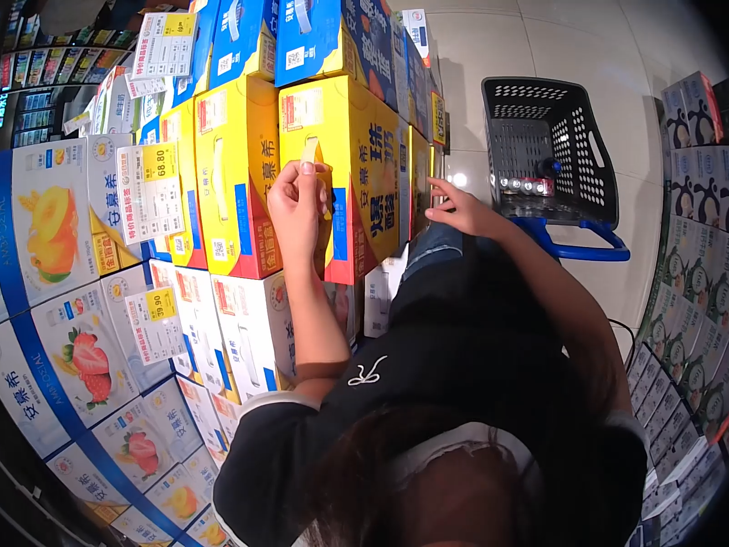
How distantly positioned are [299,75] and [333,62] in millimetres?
52

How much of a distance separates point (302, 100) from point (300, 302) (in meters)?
0.26

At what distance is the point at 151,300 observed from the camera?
394 millimetres

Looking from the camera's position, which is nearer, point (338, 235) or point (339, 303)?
point (338, 235)

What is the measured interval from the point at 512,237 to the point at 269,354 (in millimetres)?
378

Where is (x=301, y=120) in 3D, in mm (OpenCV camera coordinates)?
(-77, -196, 313)

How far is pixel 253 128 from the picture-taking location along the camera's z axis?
11.34 inches

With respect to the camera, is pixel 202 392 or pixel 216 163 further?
pixel 202 392

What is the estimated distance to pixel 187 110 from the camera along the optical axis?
297 millimetres

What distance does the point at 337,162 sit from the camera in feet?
1.03

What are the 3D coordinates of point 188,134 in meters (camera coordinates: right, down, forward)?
(-0.253, -0.204, 0.312)

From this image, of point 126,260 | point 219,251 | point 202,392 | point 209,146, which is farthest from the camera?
point 202,392

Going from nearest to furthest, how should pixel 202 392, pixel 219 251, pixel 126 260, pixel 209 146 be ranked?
pixel 209 146 → pixel 219 251 → pixel 126 260 → pixel 202 392

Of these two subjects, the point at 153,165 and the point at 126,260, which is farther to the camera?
the point at 126,260

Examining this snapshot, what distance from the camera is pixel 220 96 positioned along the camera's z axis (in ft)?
0.90

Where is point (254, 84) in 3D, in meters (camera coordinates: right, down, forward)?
(-0.133, -0.237, 0.272)

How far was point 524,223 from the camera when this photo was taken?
0.58m

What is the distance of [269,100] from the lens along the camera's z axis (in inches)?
12.05

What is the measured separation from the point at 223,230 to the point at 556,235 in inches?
50.76

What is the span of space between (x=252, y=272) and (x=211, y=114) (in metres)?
0.23

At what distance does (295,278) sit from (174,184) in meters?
0.25

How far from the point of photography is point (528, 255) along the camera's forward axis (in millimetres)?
329

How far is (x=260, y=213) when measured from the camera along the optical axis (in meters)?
0.32
